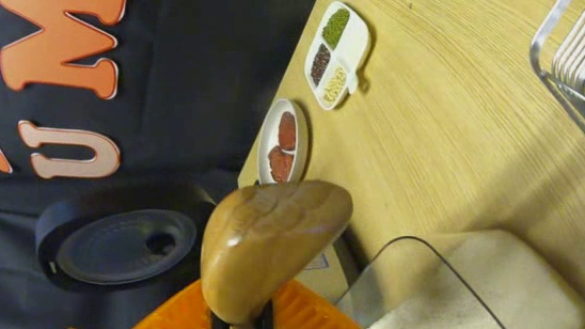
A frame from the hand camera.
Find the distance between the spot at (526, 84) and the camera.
21.8cm
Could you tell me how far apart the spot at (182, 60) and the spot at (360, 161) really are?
46.8cm
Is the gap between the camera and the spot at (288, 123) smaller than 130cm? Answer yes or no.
Yes
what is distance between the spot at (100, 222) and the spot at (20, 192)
74.0cm
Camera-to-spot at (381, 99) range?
40.7cm
